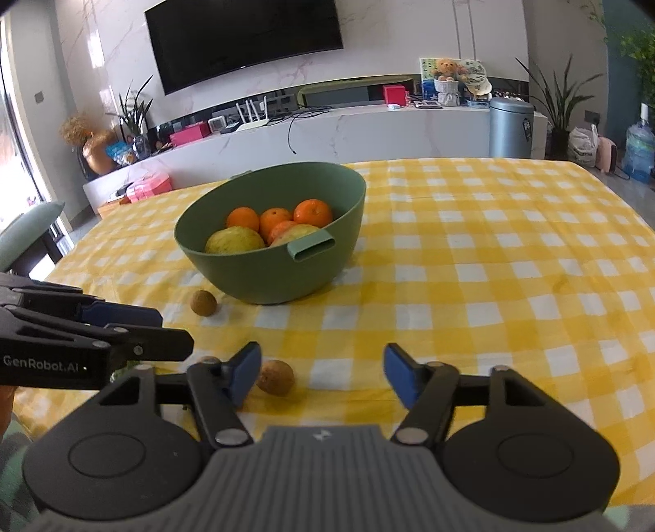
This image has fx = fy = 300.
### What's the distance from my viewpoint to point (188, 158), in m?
1.749 m

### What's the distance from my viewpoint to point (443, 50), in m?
1.350 m

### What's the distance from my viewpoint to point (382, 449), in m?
0.051 m

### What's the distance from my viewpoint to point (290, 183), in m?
0.369 m

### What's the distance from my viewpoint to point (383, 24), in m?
1.303 m

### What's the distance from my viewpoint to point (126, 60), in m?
1.464 m

